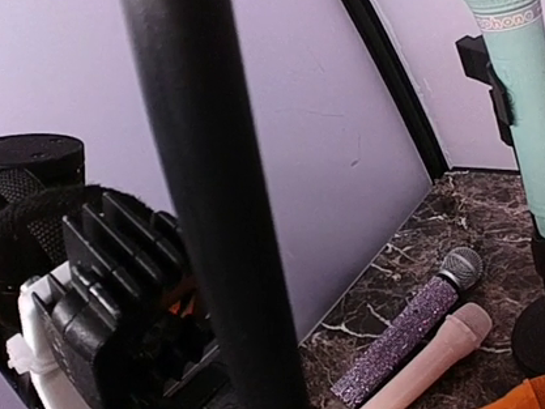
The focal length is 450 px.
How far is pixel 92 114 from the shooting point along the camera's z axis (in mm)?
486

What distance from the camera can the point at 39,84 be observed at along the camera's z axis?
0.449m

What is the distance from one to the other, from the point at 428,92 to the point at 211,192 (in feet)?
2.373

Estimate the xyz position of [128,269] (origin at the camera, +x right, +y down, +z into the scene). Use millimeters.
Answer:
(-26, 12, 78)

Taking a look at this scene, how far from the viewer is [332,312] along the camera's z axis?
0.614 meters

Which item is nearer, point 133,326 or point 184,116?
point 184,116

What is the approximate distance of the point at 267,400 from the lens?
0.061m

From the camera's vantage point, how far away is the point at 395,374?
46.3 cm

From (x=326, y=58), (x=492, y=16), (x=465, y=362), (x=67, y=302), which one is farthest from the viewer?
(x=326, y=58)

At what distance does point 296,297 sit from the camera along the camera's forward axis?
65.9 centimetres

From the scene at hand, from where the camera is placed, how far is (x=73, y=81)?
1.541ft

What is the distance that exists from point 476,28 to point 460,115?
168 millimetres

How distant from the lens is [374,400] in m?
0.419

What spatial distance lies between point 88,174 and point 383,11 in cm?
49.5

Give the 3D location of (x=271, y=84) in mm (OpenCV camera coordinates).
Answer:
(-3, -166, 606)

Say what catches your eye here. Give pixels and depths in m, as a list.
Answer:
- beige mic (417, 379): 0.414 m
- stand (195, 143): 0.046 m
- mint mic (515, 52): 0.191 m
- glitter mic (411, 326): 0.468 m

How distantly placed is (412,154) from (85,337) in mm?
757

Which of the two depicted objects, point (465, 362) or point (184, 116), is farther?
point (465, 362)
